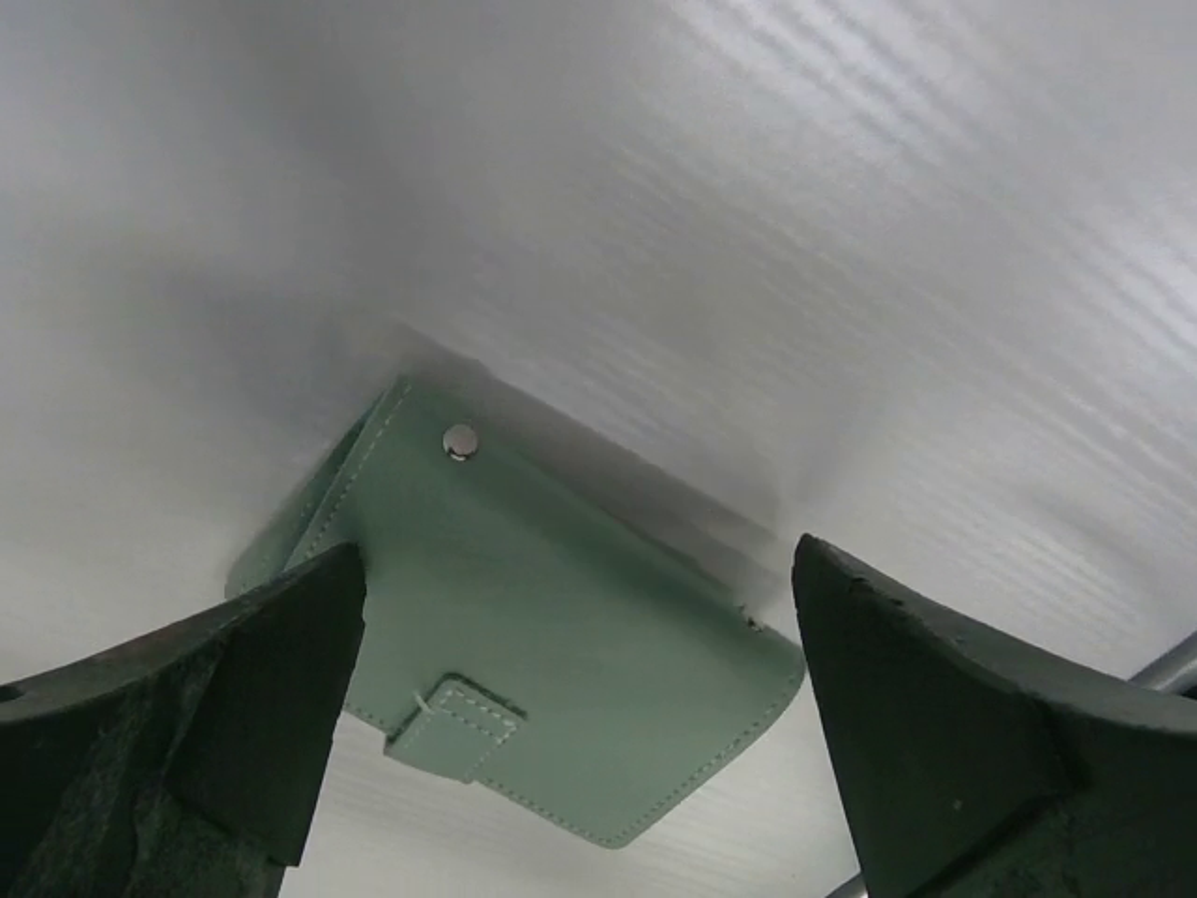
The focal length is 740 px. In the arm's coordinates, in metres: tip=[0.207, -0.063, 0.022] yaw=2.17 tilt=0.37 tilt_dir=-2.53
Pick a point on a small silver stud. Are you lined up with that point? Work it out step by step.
Small silver stud: at (459, 438)
Going straight down, the gripper lands at: (580, 554)
Error right in the picture ≈ -0.023 m
Error up in the picture ≈ 0.027 m
Picture right, in the arm's axes = (cos(yaw), sin(yaw)) = (cos(2.17), sin(2.17)) = (-0.564, 0.826)
Picture up, in the arm's axes = (-sin(yaw), cos(yaw)) = (-0.826, -0.564)
Move = error right × picture right + error up × picture up = -0.023 × (-0.564, 0.826) + 0.027 × (-0.826, -0.564) = (-0.009, -0.034) m
New position = tip + move = (0.207, -0.063) + (-0.009, -0.034) = (0.198, -0.097) m
Distance to move = √((-0.009)² + (-0.034)²) = 0.035 m
Lined up (within 0.02 m)? 0.035 ≥ 0.02, so no
